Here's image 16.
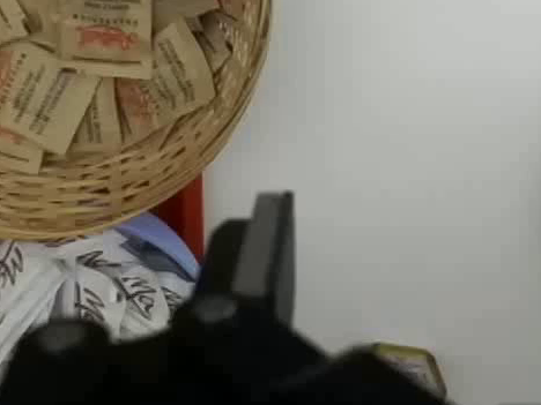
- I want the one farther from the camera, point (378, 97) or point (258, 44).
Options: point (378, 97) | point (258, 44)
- point (378, 97)
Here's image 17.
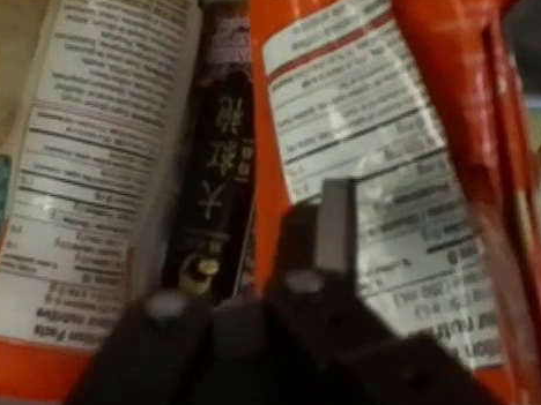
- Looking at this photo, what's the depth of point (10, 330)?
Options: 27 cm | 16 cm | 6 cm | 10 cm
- 27 cm
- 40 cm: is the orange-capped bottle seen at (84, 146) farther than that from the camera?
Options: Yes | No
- No
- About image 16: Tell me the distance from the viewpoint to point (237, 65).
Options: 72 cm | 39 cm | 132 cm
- 39 cm
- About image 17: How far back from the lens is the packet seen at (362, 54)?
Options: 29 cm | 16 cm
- 16 cm
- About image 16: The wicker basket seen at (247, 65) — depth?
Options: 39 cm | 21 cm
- 39 cm
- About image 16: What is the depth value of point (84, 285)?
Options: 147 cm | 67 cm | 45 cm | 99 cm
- 45 cm
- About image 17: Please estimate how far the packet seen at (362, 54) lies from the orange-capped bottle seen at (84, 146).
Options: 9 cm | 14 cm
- 14 cm
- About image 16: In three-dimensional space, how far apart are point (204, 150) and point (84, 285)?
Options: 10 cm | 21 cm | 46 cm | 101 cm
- 10 cm
